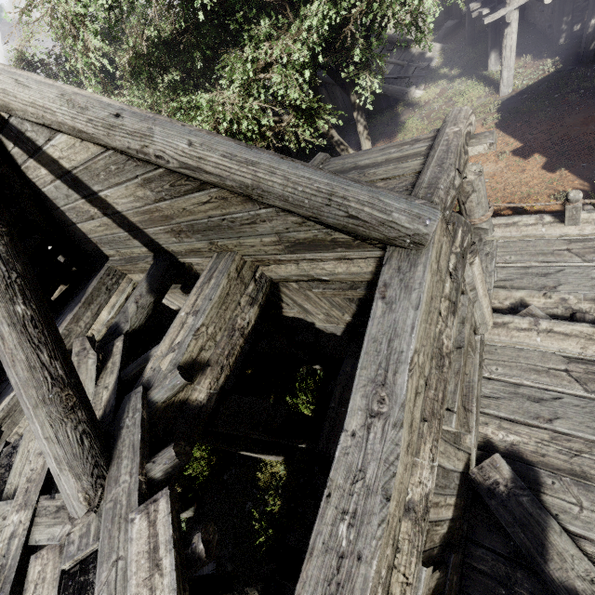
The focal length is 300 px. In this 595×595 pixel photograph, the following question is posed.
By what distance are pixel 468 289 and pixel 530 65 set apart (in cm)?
1493

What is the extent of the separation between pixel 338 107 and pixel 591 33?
11.5m

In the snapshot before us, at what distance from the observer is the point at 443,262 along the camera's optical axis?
265 centimetres

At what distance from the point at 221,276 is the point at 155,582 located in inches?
113

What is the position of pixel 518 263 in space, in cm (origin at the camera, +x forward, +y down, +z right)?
(530, -61, 394)

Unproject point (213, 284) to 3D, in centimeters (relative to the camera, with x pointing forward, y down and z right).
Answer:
(385, -17, -109)

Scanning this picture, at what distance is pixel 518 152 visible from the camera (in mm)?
9852

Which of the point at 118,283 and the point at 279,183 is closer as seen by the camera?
the point at 279,183

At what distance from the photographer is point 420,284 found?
2338mm

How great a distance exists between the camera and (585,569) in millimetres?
3039

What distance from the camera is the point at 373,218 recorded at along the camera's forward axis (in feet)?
7.97

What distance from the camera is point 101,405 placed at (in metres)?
3.40

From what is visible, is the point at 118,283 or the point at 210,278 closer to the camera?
the point at 210,278

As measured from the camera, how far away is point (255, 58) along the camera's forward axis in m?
6.90

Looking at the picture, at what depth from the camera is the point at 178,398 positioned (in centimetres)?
337

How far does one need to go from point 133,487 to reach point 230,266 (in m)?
2.50

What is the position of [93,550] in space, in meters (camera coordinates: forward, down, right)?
(2.34, 1.99, -1.60)

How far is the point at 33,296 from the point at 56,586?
93.7 inches

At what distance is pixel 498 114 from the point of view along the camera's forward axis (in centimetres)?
1130

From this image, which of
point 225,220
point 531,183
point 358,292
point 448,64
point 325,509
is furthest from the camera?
point 448,64

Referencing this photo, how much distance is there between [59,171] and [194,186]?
7.69 ft

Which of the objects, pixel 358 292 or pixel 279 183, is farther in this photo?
pixel 358 292

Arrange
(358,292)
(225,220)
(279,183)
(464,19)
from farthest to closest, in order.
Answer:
(464,19) > (358,292) > (225,220) > (279,183)
